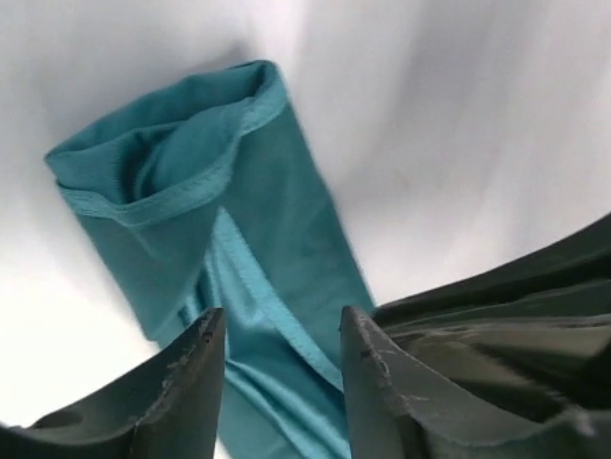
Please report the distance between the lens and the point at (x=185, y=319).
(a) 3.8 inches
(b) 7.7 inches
b
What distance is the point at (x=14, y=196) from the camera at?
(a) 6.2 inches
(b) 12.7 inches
a
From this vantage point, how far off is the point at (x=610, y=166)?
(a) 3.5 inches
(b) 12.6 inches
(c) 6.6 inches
b
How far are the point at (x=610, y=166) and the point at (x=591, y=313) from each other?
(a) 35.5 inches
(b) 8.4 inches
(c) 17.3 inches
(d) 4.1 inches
b
